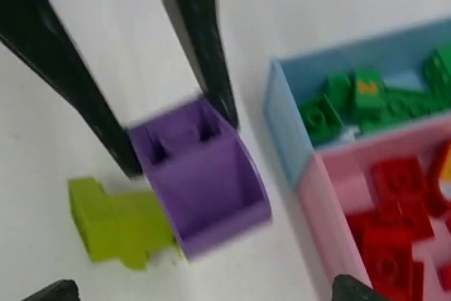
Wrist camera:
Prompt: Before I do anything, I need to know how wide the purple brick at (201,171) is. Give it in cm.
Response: 3.1 centimetres

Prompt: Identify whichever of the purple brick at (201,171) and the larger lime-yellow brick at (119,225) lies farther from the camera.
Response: The larger lime-yellow brick

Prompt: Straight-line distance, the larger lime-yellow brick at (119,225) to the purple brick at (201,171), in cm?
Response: 17.9 centimetres

